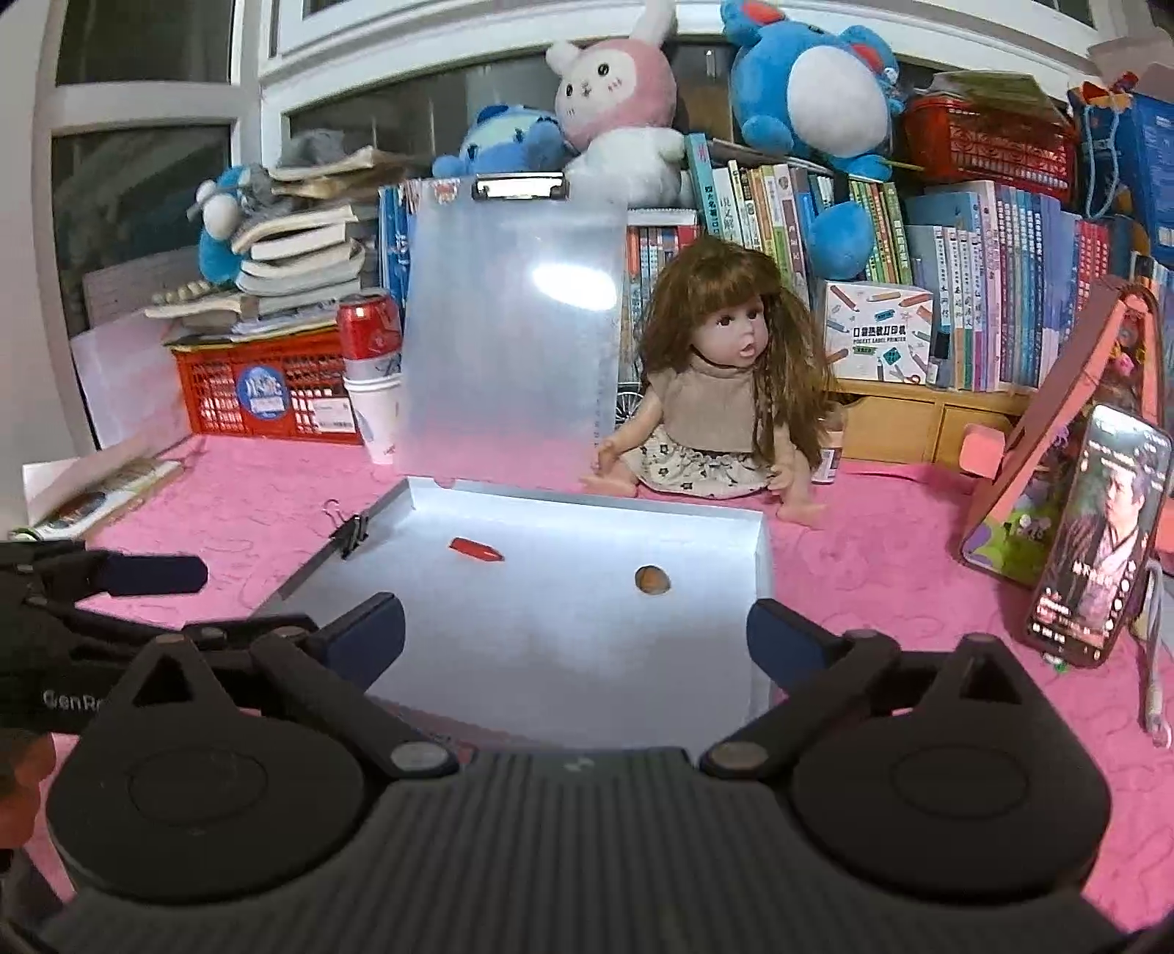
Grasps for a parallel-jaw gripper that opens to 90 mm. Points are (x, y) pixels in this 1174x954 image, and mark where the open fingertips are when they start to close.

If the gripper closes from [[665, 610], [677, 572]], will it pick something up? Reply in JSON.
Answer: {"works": false, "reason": "slips"}

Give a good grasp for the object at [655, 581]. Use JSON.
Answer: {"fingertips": [[621, 588], [682, 587]]}

